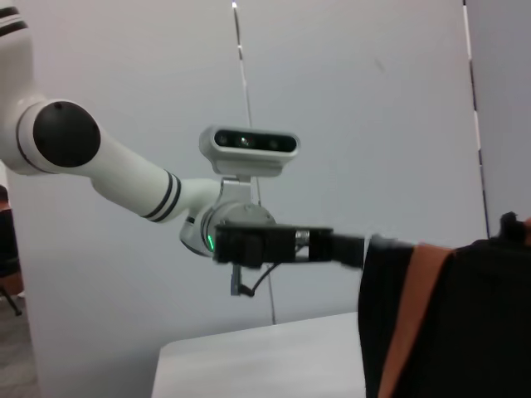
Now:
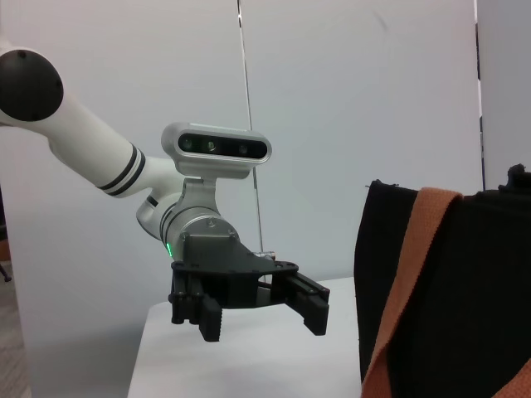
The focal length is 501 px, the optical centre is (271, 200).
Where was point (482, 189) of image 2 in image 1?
[485, 219]
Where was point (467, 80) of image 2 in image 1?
[465, 114]
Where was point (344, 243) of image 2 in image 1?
[351, 276]
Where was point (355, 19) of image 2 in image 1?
[353, 60]
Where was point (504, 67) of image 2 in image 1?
[501, 102]
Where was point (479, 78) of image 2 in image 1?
[475, 110]
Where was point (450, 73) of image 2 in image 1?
[448, 108]
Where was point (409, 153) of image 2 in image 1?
[411, 187]
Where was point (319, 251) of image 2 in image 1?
[327, 285]
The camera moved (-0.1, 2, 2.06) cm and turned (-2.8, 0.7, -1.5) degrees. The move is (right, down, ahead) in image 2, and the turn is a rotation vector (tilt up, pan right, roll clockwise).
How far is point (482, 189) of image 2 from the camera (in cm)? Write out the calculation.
Same point in image 1: (485, 219)
Lens distortion: small
Without the rotation = (485, 219) rotated by (2.8, -0.7, 1.5) degrees = (477, 200)
Shift in y = 200 − 189 = 11 px
Pixels from centre = 200 − 200 = 0 px
Depth = (focal length × move down − pixels from centre × move ahead) / shift = (501 × 2 − 0 × 2.06) / 11 = (1002 − 0) / 11 = 1002 / 11 = 91.1 cm
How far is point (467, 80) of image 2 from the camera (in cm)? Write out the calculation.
Same point in image 1: (465, 114)
Lens distortion: small
Without the rotation = (465, 114) rotated by (2.8, -0.7, 1.5) degrees = (462, 94)
Shift in y = 94 − 80 = 14 px
Pixels from centre = 94 − 200 = -106 px
Depth = (focal length × move down − pixels from centre × move ahead) / shift = (501 × 2 − (-106) × 2.06) / 14 = (1002 − (-218.36)) / 14 = 1220.36 / 14 = 87.2 cm
